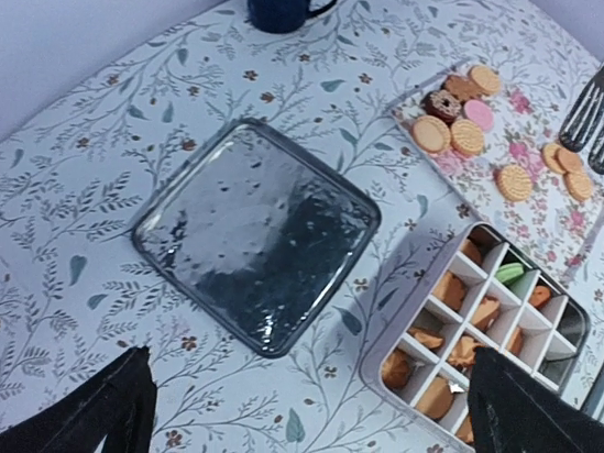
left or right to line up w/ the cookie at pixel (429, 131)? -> right
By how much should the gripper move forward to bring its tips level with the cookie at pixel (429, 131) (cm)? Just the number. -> 33.0
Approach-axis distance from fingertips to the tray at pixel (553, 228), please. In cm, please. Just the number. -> 27.0
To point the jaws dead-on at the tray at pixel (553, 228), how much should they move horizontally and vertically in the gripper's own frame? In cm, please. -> right by 29.8, down by 13.1
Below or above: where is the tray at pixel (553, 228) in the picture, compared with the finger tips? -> above
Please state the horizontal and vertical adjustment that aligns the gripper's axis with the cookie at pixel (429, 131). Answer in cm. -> right by 13.3, down by 3.4
